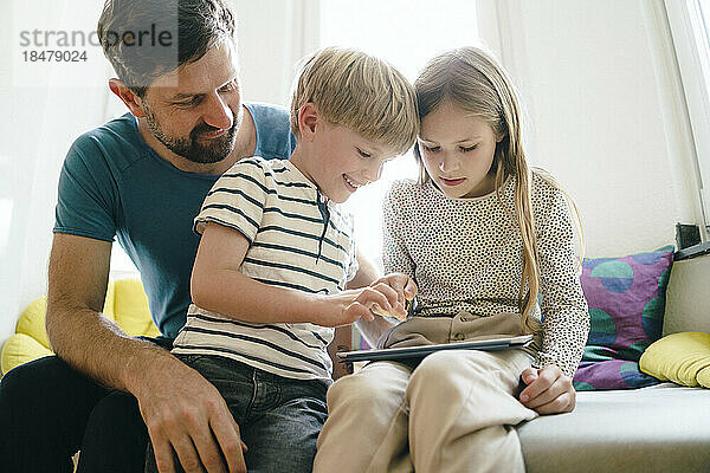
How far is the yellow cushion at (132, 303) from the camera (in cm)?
228.3
